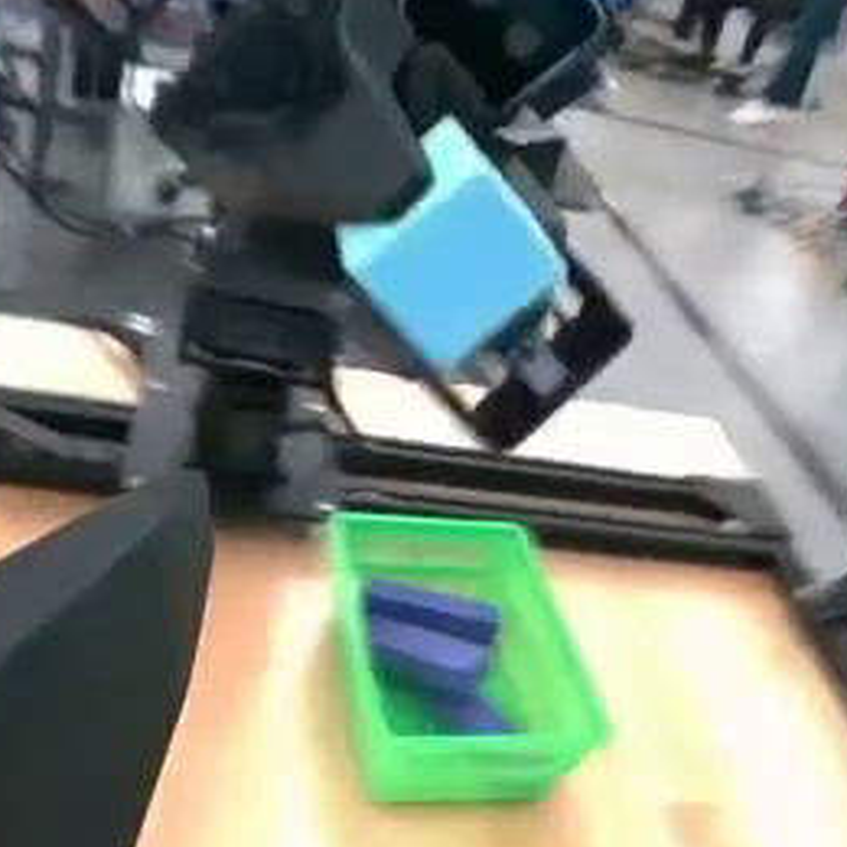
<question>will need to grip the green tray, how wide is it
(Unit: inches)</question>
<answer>4.6 inches.</answer>
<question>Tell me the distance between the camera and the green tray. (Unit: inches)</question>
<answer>22.6 inches.</answer>
